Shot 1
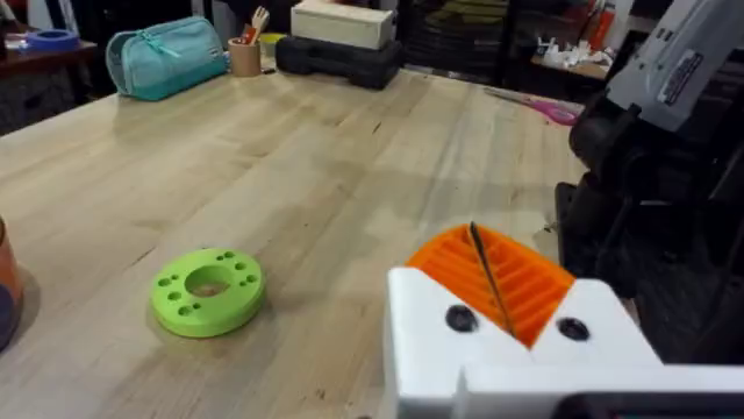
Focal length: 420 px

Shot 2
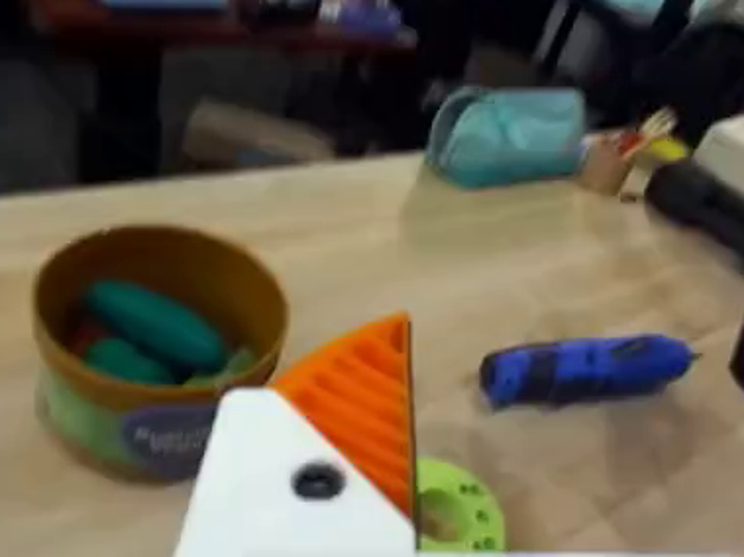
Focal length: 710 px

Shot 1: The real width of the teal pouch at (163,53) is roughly 108 mm.
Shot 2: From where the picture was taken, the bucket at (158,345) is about 414 mm away.
